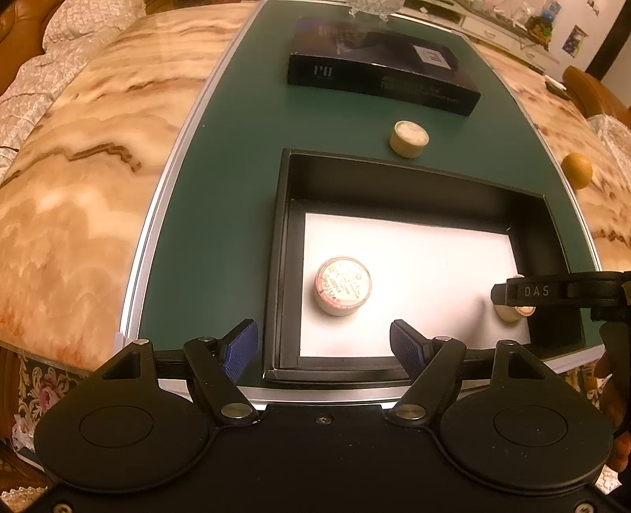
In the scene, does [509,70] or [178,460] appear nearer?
[178,460]

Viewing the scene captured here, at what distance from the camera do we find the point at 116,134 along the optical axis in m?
0.295

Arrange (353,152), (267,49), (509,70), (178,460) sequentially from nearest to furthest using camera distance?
(178,460), (353,152), (267,49), (509,70)

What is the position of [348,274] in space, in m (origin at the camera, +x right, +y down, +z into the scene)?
(0.018, 0.015, 0.211)

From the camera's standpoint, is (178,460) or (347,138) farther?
(347,138)

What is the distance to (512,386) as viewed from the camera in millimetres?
61

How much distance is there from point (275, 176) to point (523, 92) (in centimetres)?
69.8

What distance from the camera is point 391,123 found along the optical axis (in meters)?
0.339

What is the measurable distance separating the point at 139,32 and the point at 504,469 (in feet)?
2.822

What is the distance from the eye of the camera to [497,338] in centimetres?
23.1

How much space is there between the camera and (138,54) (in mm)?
398

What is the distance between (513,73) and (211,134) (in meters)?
0.833

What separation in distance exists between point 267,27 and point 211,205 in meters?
0.442

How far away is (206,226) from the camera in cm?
24.3

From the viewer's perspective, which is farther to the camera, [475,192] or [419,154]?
[419,154]

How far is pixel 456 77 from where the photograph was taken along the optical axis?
1.137 feet

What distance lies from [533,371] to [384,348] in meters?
0.151

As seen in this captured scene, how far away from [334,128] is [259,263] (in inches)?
7.32

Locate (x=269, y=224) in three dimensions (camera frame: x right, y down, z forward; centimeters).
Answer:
(-4.6, -2.6, 25.2)

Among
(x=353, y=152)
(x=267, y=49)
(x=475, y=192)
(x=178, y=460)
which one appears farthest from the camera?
(x=267, y=49)

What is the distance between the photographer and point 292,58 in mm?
313

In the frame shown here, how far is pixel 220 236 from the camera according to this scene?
0.241m

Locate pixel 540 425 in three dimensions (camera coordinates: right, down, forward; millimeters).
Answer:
(49, 39, 44)
